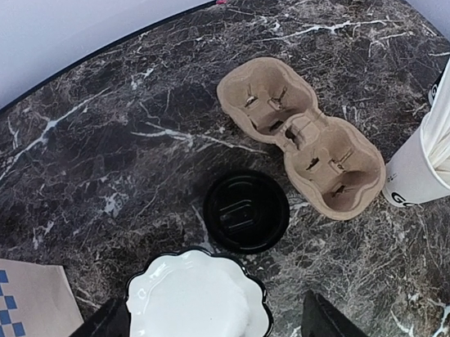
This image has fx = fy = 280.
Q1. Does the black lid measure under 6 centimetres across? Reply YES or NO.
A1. NO.

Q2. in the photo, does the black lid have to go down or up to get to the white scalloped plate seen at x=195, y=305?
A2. Down.

